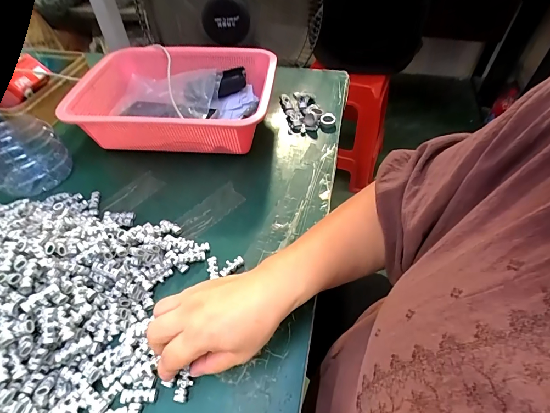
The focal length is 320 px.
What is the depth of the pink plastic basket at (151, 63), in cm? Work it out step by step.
Endpoints: (61, 100), (268, 107)
Actual span ≈ 34.2 cm
Span in pixels = √((268 - 61)² + (107 - 100)²) = 207 px
Depth = focal length × actual span / span in pixels = 320 × 34.2 / 207 = 52.9 cm
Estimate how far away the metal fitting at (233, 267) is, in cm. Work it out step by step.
Endpoints: (219, 271), (244, 262)
Actual span ≈ 3.1 cm
Span in pixels = √((244 - 219)² + (271 - 262)²) = 27 px
Depth = focal length × actual span / span in pixels = 320 × 3.1 / 27 = 36.7 cm
